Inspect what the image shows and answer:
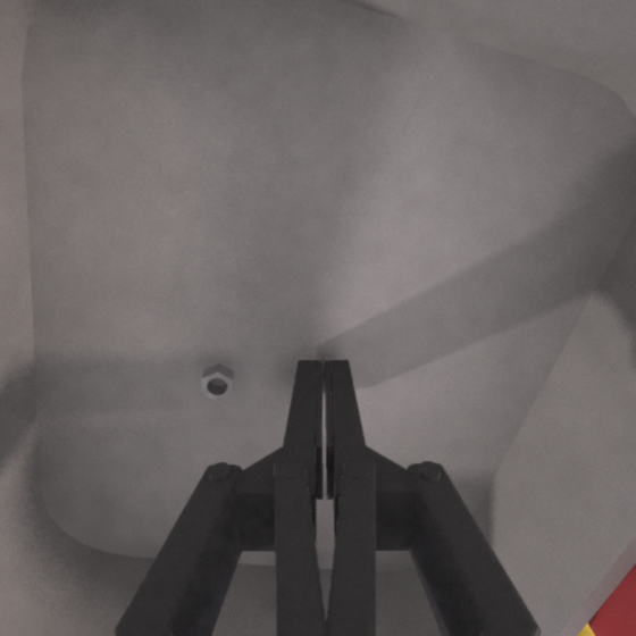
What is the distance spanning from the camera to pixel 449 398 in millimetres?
155

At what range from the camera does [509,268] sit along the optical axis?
0.134 metres

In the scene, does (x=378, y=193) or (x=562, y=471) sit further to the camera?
(x=562, y=471)

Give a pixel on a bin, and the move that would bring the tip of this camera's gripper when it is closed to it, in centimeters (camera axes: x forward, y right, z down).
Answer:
(317,241), offset (-1.7, -0.2, -4.3)

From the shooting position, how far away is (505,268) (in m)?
0.134

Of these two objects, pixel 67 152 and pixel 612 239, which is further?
pixel 612 239

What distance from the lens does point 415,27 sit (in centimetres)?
10.4

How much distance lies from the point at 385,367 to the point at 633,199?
3.46 inches

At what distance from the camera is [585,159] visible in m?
0.122

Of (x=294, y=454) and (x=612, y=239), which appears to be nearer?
(x=294, y=454)

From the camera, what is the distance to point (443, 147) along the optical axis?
0.117 meters

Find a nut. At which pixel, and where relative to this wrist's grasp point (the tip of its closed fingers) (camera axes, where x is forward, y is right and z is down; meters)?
[216,390], offset (-0.001, -0.034, 0.002)

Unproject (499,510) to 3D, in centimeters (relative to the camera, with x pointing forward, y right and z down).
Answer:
(16.8, 6.9, 7.4)

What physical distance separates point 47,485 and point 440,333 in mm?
146

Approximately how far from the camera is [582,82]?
0.113 metres

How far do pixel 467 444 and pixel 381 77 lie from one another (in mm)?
128

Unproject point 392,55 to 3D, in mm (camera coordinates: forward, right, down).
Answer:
(106, 18, -63)

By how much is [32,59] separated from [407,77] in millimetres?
87

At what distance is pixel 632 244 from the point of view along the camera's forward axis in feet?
0.425
